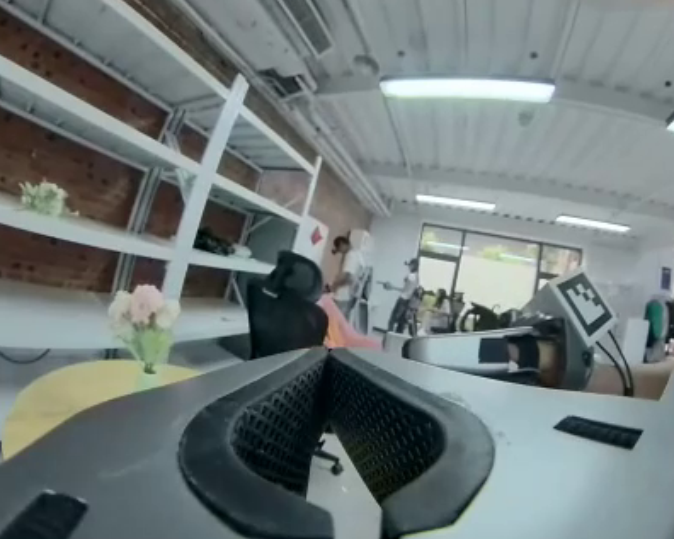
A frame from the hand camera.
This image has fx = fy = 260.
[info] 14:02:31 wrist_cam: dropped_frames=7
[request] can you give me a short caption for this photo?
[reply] a wrist-camera view of a bright workspace with white metal shelves along a brick wall and people in the background.
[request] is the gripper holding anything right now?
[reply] no, there's nothing held between its black textured fingers.
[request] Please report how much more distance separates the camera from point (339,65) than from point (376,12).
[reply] Estimated 0.63 m.
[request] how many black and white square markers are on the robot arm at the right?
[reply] there's one black and white square marker visible on it.
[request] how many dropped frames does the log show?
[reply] the log shows 7 dropped frames.
